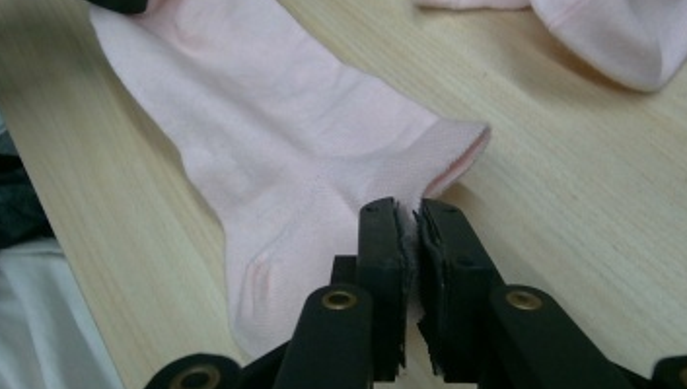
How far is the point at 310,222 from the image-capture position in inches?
4.46

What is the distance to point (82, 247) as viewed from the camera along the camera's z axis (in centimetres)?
16.7

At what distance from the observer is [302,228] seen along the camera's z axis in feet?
0.37

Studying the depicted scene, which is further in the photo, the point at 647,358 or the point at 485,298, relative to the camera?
the point at 647,358

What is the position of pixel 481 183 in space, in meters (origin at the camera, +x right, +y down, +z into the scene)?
(0.045, -0.003, 0.136)

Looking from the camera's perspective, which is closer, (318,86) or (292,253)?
(292,253)

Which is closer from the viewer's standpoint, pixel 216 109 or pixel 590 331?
pixel 590 331

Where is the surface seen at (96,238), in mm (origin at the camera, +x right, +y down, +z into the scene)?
(-94, 17, 167)

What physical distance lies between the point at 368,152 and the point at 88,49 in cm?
16.3

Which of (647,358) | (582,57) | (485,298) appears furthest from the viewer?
(582,57)

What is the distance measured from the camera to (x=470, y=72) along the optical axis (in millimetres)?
153

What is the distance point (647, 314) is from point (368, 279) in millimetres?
88

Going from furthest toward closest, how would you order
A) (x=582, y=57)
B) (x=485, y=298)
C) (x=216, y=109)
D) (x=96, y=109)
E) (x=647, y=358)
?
(x=96, y=109) → (x=216, y=109) → (x=582, y=57) → (x=647, y=358) → (x=485, y=298)

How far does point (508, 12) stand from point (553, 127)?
0.172 feet

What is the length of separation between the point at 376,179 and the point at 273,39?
0.10 m

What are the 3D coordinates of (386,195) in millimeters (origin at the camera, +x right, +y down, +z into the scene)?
(11, 0, 110)

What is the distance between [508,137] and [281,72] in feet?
0.29

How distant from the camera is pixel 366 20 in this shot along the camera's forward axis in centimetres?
17.5

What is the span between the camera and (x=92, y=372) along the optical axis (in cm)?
18.9

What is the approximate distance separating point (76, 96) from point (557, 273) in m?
0.21

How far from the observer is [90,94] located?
0.20 metres

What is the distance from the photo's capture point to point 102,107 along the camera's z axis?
7.63 inches

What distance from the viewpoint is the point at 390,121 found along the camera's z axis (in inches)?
5.34
